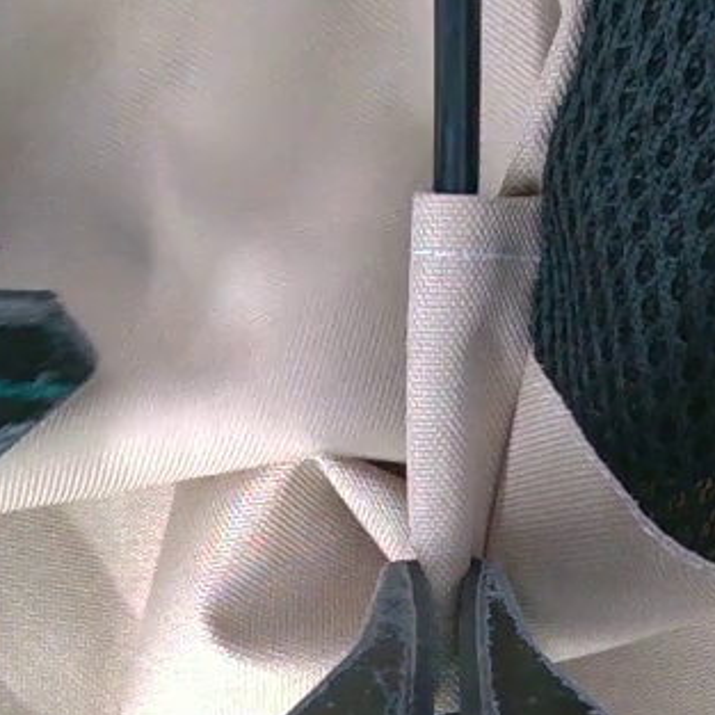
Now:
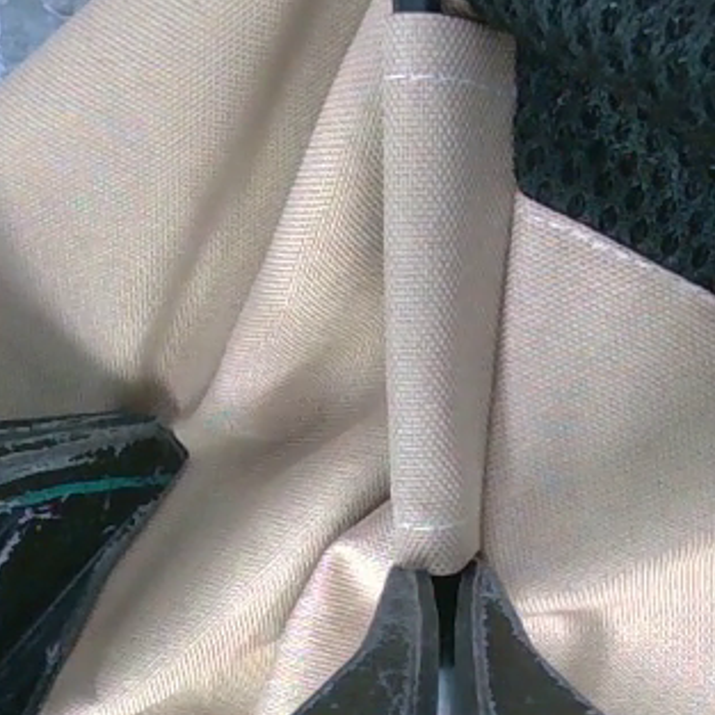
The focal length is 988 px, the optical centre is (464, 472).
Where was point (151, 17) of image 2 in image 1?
out of view
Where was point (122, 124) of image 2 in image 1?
out of view
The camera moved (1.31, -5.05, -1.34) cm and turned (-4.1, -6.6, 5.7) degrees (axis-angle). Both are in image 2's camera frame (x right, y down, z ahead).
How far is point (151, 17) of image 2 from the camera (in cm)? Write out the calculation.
Same point in image 1: out of view, so can't triangulate
Depth by eye: about 14.6 cm
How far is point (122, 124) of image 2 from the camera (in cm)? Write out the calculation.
Same point in image 1: out of view, so can't triangulate
Depth by eye: about 15.4 cm
